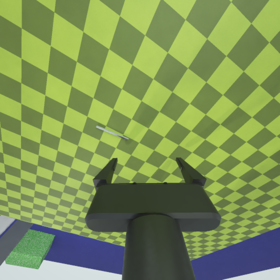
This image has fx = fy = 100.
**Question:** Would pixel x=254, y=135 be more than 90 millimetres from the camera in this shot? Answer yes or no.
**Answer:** yes

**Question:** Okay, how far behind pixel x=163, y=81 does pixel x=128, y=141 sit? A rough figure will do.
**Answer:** 43 millimetres

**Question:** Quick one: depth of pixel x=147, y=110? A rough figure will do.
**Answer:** 147 millimetres

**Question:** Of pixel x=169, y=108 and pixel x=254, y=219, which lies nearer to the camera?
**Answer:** pixel x=169, y=108

